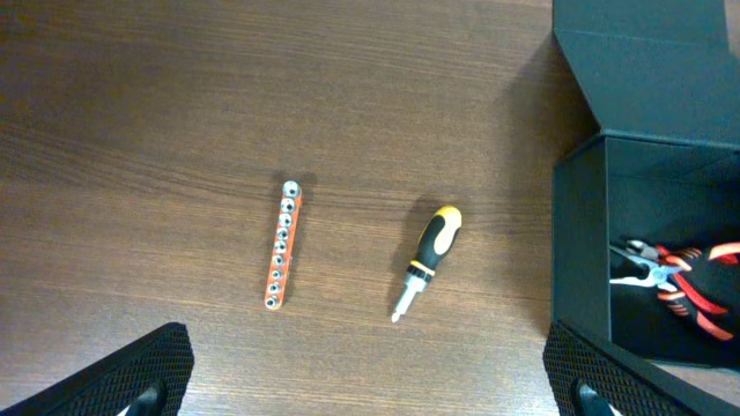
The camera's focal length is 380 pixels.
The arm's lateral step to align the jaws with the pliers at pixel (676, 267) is 29.2 cm to the right.
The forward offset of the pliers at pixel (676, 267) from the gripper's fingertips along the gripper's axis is 22.4 cm.
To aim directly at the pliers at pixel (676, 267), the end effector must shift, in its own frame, down.
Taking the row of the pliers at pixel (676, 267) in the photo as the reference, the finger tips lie below it.
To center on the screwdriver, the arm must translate right.
